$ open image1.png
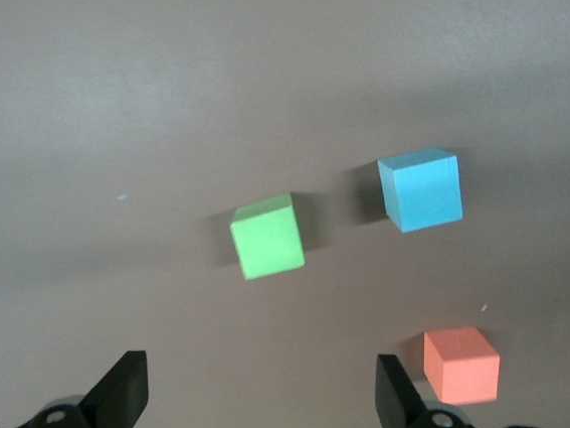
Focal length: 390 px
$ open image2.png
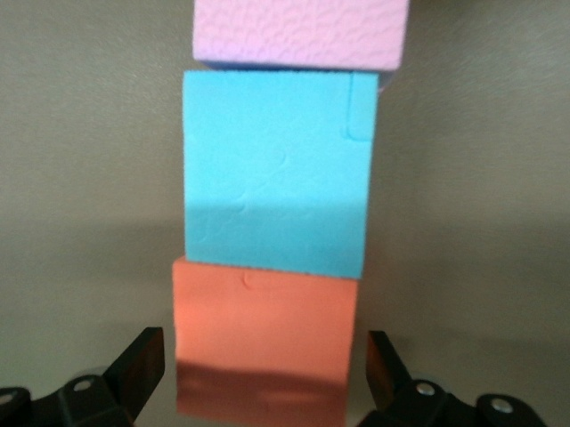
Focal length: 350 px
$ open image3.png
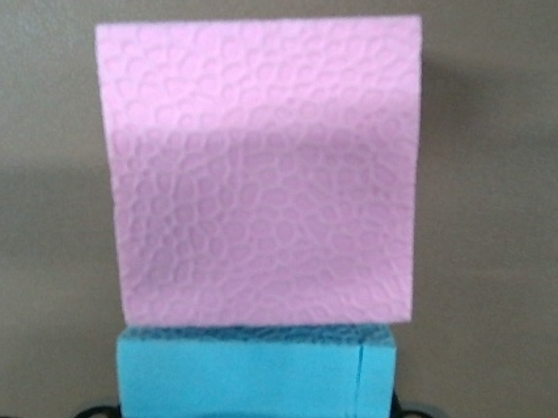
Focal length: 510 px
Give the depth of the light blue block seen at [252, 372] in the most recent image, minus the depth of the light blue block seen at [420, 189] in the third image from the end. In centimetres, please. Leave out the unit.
-25.3

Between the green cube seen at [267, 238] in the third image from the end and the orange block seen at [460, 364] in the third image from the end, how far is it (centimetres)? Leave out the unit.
25.6

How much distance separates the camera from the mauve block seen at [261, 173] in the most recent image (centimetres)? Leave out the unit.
9.4

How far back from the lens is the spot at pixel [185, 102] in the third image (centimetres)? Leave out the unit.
9.2

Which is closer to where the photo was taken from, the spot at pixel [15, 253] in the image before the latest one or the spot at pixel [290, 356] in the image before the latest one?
spot at pixel [290, 356] in the image before the latest one

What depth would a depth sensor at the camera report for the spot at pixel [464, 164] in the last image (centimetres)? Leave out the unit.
15.4

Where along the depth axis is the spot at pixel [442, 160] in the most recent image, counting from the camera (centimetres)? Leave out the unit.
15.4

